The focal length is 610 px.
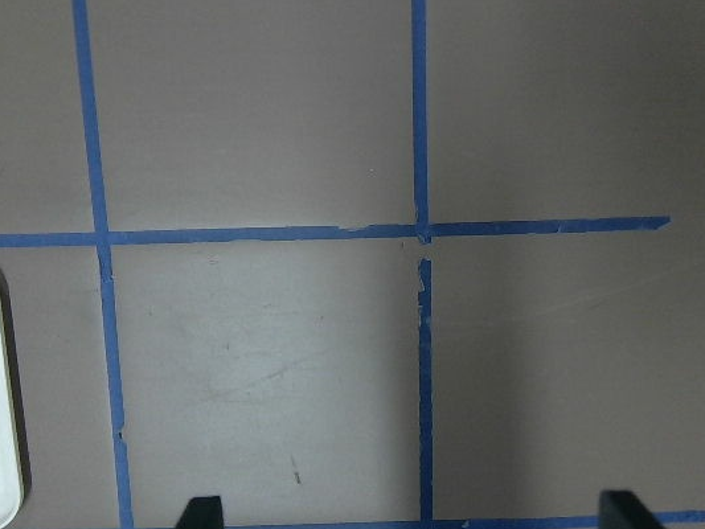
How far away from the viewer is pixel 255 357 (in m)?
0.475

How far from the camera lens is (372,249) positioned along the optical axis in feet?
1.521

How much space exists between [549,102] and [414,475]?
30.4 cm

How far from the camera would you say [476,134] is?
0.453 meters

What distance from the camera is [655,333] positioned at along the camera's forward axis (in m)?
0.471

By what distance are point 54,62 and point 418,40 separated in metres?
0.261

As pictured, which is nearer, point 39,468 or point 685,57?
point 685,57

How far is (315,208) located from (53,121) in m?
0.200

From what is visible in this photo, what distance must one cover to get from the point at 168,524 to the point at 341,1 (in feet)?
1.393

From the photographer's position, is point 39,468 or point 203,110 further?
point 39,468

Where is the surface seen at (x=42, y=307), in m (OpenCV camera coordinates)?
(-0.236, 0.033, 0.470)

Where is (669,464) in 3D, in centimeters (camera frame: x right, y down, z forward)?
(25.5, 16.1, 48.5)

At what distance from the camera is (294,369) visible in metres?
0.476

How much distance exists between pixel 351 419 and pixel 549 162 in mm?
248

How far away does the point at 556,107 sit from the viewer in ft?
1.477

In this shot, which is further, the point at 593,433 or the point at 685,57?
the point at 593,433

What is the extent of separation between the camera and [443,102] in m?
0.450

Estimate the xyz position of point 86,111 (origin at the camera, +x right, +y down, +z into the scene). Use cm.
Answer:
(-19.3, -11.1, 45.2)

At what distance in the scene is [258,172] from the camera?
457 millimetres

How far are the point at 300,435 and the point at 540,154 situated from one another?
0.929 feet

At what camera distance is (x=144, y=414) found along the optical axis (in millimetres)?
481
